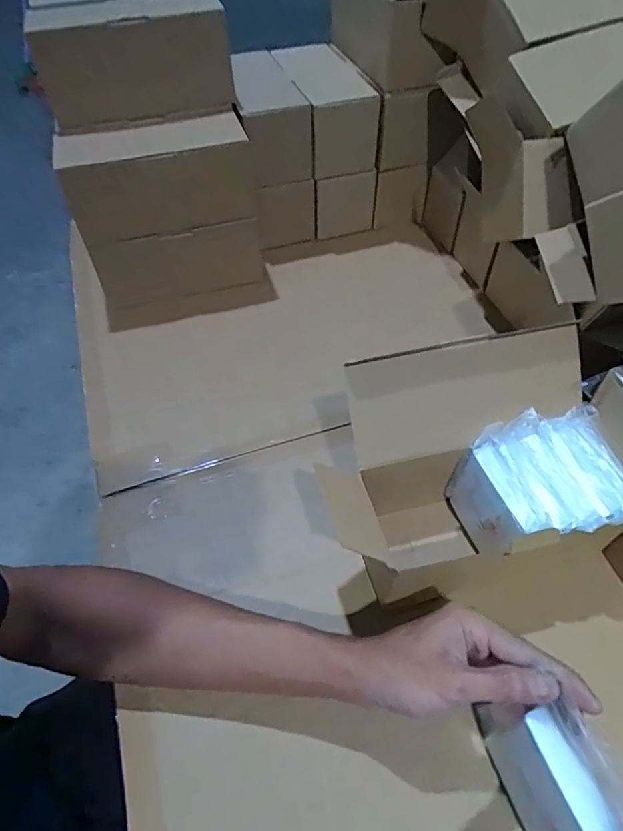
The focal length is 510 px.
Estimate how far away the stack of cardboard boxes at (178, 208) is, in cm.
64.4
